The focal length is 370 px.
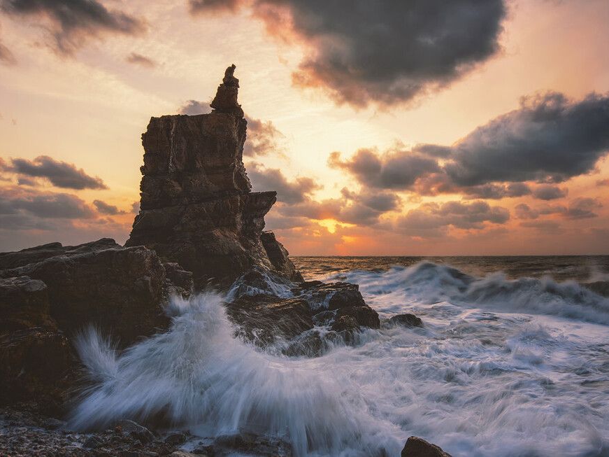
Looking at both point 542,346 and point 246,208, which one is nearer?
point 542,346

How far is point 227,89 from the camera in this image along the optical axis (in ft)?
63.2

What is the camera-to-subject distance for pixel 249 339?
9.47 metres

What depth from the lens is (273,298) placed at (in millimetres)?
13110

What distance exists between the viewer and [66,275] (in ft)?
26.5

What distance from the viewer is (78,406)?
19.9 ft

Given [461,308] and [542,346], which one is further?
[461,308]

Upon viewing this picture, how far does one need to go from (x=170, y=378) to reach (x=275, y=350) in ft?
10.0

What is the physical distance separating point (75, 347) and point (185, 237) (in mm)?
8786

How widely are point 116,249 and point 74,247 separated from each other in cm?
498

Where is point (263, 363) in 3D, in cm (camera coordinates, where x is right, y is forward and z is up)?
(-83, 779, -284)

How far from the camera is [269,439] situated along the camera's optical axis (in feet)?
17.8

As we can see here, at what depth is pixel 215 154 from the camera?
1828cm

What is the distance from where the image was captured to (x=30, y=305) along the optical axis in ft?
23.0

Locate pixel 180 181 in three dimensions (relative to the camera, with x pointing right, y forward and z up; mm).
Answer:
(-5837, 17782, 2213)

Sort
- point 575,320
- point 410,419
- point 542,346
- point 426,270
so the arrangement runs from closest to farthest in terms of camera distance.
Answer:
point 410,419
point 542,346
point 575,320
point 426,270

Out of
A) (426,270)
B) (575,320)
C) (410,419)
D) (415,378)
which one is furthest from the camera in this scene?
(426,270)

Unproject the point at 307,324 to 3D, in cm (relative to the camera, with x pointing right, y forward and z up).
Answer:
(14, 1157, -302)

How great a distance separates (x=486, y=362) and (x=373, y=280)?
2142cm

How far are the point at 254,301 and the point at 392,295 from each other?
13758 millimetres

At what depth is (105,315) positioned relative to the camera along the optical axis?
8.33 metres

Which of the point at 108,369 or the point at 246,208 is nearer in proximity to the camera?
the point at 108,369

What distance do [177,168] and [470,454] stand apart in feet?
53.7
